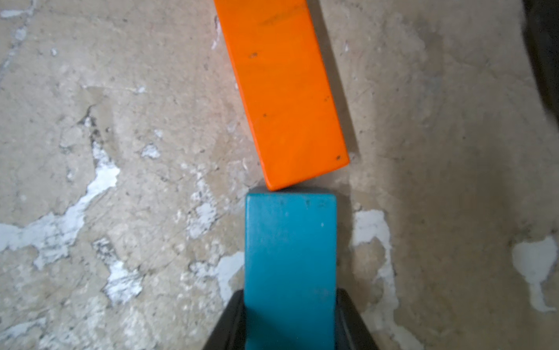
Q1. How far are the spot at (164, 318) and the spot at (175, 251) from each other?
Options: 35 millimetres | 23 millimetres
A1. 23 millimetres

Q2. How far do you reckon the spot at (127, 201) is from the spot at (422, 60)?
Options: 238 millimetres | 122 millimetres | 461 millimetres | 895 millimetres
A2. 122 millimetres

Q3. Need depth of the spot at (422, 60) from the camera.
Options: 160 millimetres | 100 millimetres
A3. 100 millimetres

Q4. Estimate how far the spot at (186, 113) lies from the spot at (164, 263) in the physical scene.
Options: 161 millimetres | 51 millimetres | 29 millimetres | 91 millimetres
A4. 51 millimetres

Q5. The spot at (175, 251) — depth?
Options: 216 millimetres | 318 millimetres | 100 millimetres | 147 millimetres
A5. 100 millimetres

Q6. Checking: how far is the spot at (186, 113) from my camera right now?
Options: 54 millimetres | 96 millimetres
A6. 96 millimetres

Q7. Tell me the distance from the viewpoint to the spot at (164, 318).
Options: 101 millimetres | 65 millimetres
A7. 101 millimetres

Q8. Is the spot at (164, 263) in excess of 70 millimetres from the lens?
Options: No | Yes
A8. Yes

